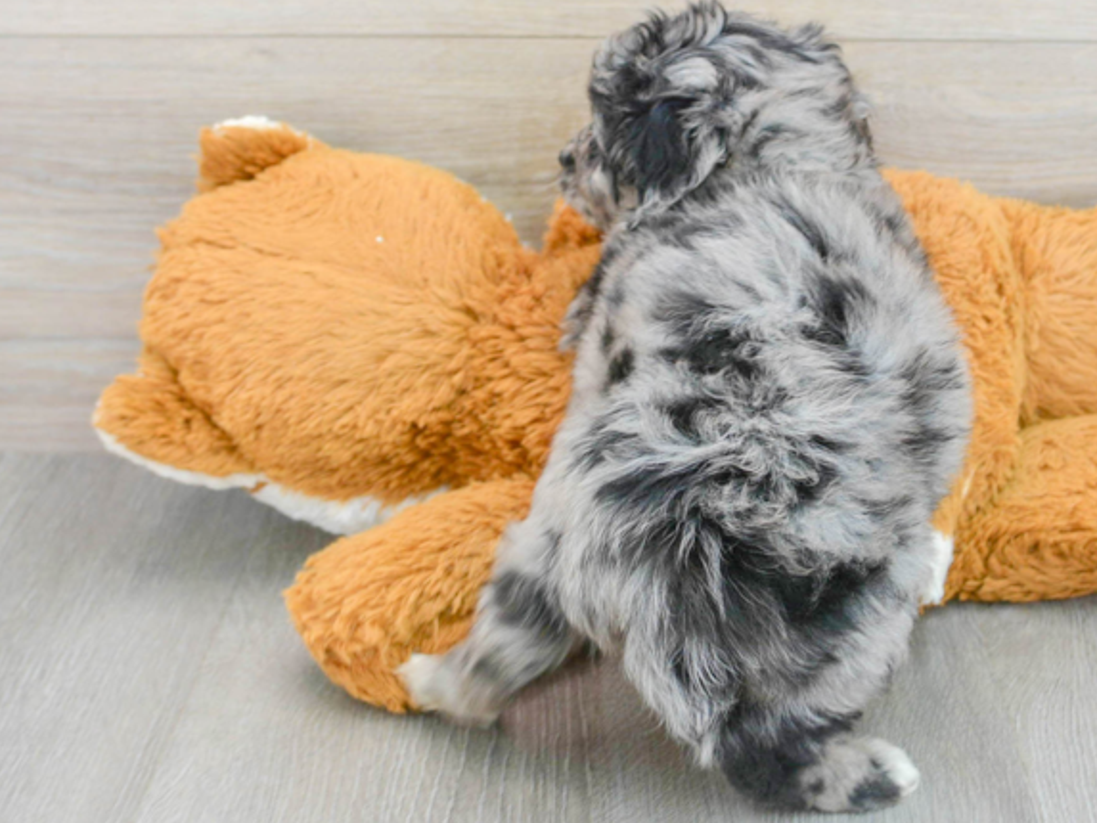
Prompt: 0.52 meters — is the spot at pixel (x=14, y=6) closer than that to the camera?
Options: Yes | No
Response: No

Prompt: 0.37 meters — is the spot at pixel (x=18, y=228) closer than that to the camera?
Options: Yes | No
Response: No

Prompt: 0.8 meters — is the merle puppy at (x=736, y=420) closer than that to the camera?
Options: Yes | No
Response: Yes

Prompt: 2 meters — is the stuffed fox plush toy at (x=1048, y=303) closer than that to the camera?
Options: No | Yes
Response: Yes

